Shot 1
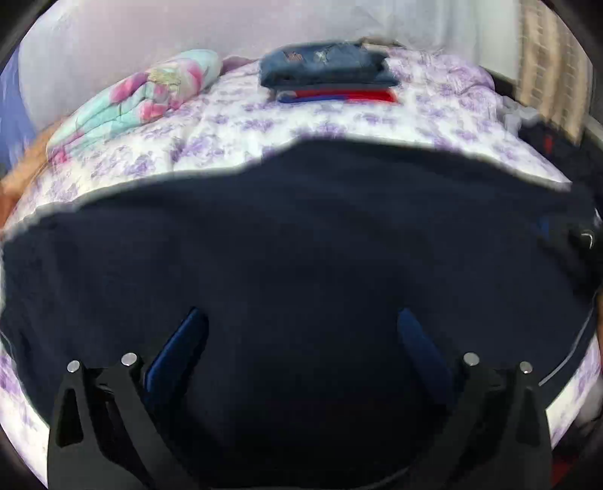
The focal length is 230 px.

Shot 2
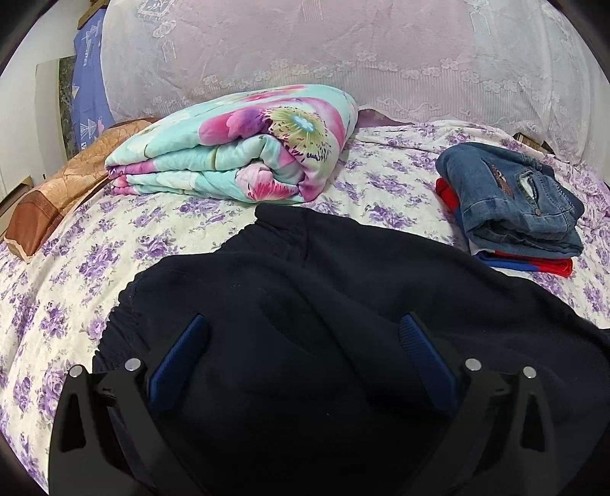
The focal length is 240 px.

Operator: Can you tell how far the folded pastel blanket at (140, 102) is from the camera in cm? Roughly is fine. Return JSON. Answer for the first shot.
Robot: {"value_cm": 30}
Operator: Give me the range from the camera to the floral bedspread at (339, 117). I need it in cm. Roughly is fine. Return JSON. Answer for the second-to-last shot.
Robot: {"value_cm": 28}
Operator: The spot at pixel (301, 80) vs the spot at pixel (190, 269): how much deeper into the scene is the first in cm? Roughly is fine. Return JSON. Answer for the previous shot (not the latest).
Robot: {"value_cm": 20}
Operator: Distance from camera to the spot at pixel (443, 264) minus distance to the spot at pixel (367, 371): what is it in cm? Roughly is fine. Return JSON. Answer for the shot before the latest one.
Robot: {"value_cm": 3}
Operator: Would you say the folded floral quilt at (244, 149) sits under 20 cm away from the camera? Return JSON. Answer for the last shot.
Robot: {"value": false}
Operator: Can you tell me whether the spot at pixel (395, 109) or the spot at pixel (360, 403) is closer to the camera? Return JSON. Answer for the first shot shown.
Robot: {"value": "spot at pixel (360, 403)"}
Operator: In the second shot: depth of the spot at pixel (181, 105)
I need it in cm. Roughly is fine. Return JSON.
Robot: {"value_cm": 58}
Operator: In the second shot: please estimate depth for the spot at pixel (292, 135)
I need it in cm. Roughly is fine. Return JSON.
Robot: {"value_cm": 23}
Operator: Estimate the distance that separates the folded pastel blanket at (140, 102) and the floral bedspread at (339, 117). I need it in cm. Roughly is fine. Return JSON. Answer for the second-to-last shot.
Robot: {"value_cm": 37}
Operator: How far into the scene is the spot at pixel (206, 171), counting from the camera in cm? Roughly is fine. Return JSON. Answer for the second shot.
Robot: {"value_cm": 28}
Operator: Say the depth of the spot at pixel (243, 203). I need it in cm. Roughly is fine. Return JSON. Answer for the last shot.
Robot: {"value_cm": 27}
